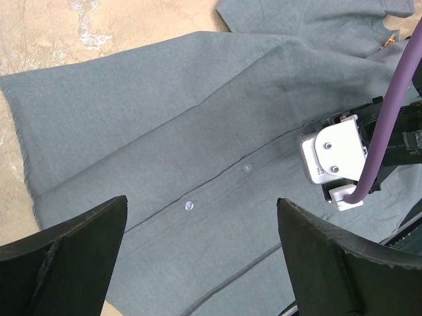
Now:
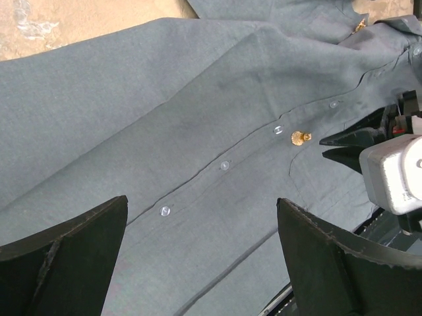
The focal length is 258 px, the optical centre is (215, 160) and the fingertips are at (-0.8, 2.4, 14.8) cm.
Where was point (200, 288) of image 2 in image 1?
[217, 284]
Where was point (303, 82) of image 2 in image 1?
[327, 93]
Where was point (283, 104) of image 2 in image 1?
[306, 113]
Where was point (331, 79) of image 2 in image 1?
[356, 91]
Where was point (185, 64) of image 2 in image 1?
[216, 72]
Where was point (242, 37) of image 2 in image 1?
[270, 49]
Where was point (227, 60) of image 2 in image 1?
[255, 70]
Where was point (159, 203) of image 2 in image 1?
[184, 198]
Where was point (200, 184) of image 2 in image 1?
[223, 183]
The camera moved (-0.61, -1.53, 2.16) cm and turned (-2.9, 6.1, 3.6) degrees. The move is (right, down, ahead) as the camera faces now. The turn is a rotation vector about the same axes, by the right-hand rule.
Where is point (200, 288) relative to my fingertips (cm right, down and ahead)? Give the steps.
In image 1: (217, 284)
Lens distortion: small
Without the rotation = (217, 284) rotated by (2.9, -6.1, -3.6) degrees = (197, 269)
Shift in y = 269 - 288 = -19 px
Pixels from centre = 269 - 160 = 109 px
Depth = (focal length * move down - pixels from centre * move ahead) / shift = (258 * (-1.53) - 109 * 2.16) / (-19) = (-394.74 - 235.44) / (-19) = -630.18 / (-19) = 33.2 cm
Right of the camera ≈ -1.9 cm
Down from the camera ≈ 16.7 cm
From the fingertips = (right, down, depth) - fingertips = (-1.9, 16.7, 33.2) - (-0.8, 2.4, 14.8) = (-1.1, 14.3, 18.4) cm
If I closed now, would that point be between the fingertips? no
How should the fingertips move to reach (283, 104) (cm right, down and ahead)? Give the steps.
In image 1: (306, 113)
Lens distortion: small
Without the rotation = (306, 113) rotated by (2.9, -6.1, -3.6) degrees = (274, 96)
Shift in x = 274 - 283 = -9 px, too small to triangulate
Estimated depth ≈ 33.4 cm
Right of the camera = (x - centre x) * depth / focal length = (283 - 215) * 33.4 / 258 = 8.8 cm
Down from the camera = (y - centre y) * depth / focal length = (104 - 160) * 33.4 / 258 = -7.2 cm
From the fingertips = (right, down, depth) - fingertips = (8.8, -7.2, 33.4) - (-0.8, 2.4, 14.8) = (9.6, -9.6, 18.6) cm
If I closed now, would that point be between the fingertips? no
